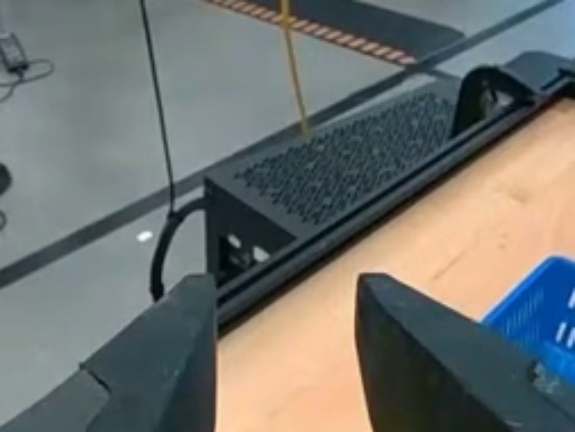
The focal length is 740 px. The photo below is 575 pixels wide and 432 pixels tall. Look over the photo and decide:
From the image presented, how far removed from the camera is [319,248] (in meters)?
0.525

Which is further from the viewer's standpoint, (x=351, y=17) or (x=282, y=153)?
(x=351, y=17)

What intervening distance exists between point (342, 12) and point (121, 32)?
3.367ft

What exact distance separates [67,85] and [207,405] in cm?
279.4

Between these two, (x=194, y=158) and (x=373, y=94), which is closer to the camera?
(x=194, y=158)

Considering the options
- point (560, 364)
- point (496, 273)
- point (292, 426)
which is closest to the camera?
point (292, 426)

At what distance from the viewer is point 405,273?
1.757ft

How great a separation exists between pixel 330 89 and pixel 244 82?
326 mm

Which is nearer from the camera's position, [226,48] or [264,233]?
[264,233]

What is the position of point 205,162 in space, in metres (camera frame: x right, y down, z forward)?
(-0.258, -0.167, 2.275)

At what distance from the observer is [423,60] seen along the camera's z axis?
3001 millimetres

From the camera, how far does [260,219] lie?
1070 millimetres

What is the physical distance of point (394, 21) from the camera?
11.058ft

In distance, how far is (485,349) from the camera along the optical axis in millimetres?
82

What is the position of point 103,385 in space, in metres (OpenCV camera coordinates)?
(-0.018, 0.016, 0.069)

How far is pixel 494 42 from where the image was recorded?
3188 millimetres

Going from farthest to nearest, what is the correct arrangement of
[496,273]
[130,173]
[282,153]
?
[130,173], [282,153], [496,273]

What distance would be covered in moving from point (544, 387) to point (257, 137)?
7.748ft

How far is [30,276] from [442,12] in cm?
242.6

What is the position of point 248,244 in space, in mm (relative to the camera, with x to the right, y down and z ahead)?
(-61, 42, 1114)

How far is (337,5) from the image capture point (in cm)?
352.5

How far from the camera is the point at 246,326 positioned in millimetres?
479

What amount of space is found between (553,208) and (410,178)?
116mm
